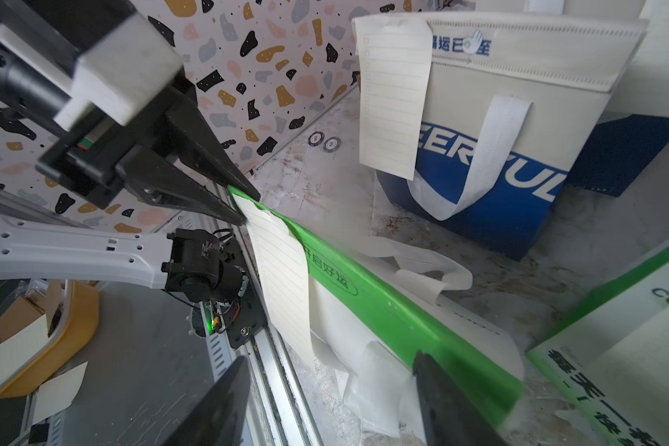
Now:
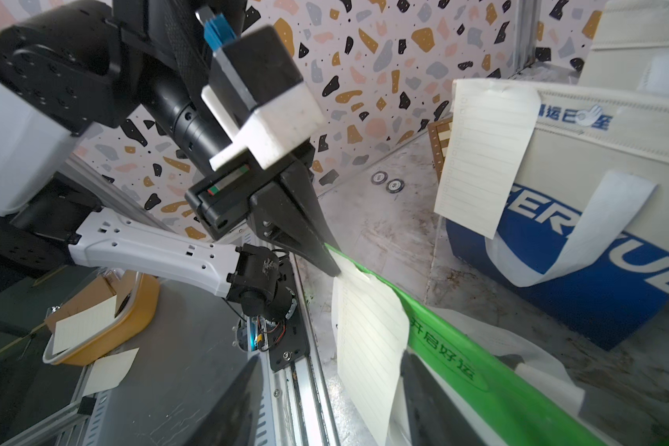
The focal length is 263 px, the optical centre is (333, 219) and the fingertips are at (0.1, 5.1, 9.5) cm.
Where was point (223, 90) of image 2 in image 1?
[27, 34]
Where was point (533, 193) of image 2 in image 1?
[441, 129]
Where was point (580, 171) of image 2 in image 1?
[473, 100]
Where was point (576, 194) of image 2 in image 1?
[473, 124]
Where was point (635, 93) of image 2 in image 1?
[508, 14]
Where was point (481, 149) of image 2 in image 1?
[389, 92]
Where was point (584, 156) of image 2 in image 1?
[474, 85]
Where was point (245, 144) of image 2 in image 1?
[87, 98]
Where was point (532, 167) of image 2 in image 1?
[436, 103]
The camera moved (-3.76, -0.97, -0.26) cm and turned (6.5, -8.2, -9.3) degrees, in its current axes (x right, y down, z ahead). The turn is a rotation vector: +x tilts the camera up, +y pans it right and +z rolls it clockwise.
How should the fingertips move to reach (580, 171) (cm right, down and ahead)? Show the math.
In image 1: (473, 100)
Lens distortion: small
Without the rotation = (473, 100) rotated by (-6.5, 8.2, 9.3) degrees = (535, 153)
Disparity in x = 535 − 580 = -45 px
Pixels from centre = 535 − 333 = 202 px
Depth = (focal length × move right − pixels from centre × move ahead) ÷ disparity = (263 × (-3.76) − 202 × (-0.26)) ÷ (-45) = (-988.88 − (-52.52)) ÷ (-45) = -936.36 ÷ (-45) = 20.8 cm
Right of the camera ≈ 19.6 cm
Down from the camera ≈ -3.5 cm
Offset = (right, down, depth) − fingertips = (19.6, -3.5, 20.8) − (0.1, 5.1, 9.5) = (19.5, -8.6, 11.3) cm
Would closing now pinch that exact spot? no
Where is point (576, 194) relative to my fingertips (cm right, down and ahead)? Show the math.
In image 1: (473, 124)
Lens distortion: small
Without the rotation = (473, 124) rotated by (-6.5, 8.2, 9.3) degrees = (533, 177)
Disparity in x = 533 − 576 = -43 px
Pixels from centre = 533 − 333 = 200 px
Depth = (focal length × move right − pixels from centre × move ahead) ÷ disparity = (263 × (-3.76) − 200 × (-0.26)) ÷ (-43) = (-988.88 − (-52)) ÷ (-43) = -936.88 ÷ (-43) = 21.8 cm
Right of the camera ≈ 20.2 cm
Down from the camera ≈ -1.9 cm
Offset = (right, down, depth) − fingertips = (20.2, -1.9, 21.8) − (0.1, 5.1, 9.5) = (20.1, -7.0, 12.3) cm
Would closing now pinch that exact spot? no
